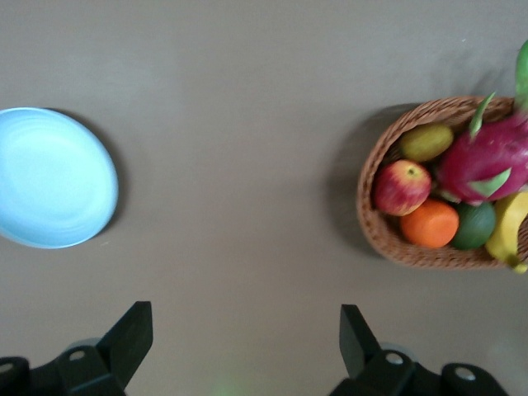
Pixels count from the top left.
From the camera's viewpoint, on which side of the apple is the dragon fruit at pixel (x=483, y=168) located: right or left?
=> right
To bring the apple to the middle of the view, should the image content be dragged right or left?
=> left
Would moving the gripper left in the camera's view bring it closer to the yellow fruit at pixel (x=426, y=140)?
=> no
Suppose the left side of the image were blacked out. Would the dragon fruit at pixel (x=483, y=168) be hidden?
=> no
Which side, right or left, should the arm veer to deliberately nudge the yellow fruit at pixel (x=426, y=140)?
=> right
